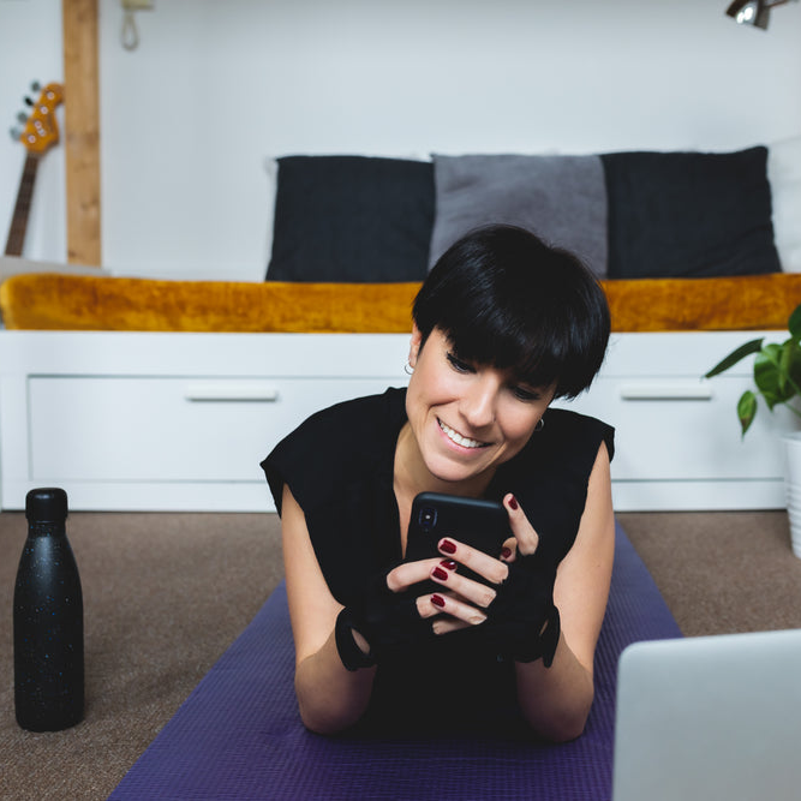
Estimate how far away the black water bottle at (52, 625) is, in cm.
95.4
